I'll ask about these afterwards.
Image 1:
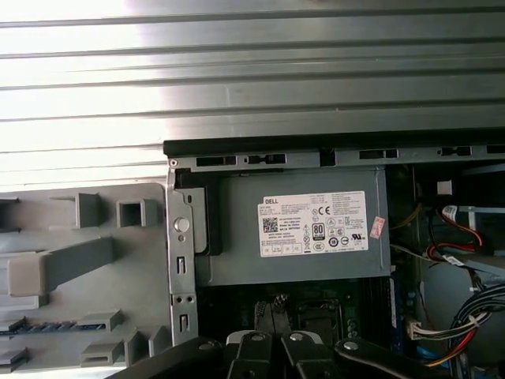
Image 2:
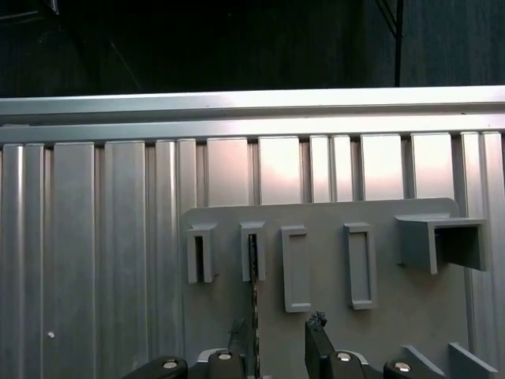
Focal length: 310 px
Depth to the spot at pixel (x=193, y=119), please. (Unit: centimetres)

24.5

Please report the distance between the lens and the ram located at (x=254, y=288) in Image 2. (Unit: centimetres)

22.4

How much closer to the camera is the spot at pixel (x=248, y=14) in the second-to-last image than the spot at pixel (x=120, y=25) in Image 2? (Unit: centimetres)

67.0

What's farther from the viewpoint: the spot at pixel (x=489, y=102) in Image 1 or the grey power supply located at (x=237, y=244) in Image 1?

spot at pixel (x=489, y=102) in Image 1

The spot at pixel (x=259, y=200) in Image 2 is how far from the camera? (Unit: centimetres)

24.0

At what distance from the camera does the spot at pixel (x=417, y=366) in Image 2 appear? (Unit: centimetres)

10.5

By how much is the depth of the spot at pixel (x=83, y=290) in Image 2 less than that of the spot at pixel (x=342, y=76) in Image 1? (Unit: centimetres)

15.0

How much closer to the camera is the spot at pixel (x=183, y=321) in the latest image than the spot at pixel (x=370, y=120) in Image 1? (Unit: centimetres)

14.9

